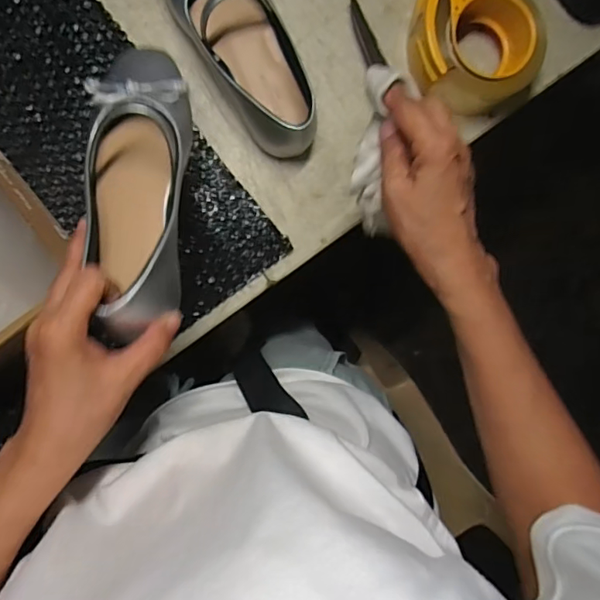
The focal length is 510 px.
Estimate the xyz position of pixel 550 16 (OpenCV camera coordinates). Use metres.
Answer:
(0.261, -0.297, 0.541)

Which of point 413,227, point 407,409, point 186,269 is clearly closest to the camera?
point 413,227

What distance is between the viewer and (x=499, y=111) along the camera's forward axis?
533 millimetres

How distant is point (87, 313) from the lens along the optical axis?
0.299 meters

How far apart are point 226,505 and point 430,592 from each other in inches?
4.48

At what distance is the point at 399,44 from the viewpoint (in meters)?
0.531

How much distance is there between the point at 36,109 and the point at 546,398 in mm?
494

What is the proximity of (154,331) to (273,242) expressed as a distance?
203 millimetres

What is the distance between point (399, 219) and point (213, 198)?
224 mm

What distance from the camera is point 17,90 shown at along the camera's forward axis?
470 millimetres

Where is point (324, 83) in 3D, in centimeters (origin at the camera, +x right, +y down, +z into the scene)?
(2.4, -22.0, 51.5)

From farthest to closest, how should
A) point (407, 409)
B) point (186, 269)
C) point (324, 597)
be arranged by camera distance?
point (407, 409) > point (186, 269) > point (324, 597)

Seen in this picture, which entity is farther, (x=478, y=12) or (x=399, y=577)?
(x=478, y=12)

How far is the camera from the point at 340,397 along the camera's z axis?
0.429 meters

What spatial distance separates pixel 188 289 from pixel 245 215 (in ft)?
0.303

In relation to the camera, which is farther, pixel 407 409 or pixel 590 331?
pixel 590 331

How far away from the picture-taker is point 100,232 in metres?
0.377

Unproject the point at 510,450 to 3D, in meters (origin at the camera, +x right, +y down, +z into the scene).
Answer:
(0.132, 0.094, 0.335)

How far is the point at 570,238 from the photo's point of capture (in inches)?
56.92

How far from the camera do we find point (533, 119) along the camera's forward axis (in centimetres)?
144.7

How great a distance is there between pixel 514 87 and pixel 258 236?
0.285 metres

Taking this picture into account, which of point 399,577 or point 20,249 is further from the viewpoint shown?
point 20,249

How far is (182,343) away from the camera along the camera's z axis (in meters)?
0.499
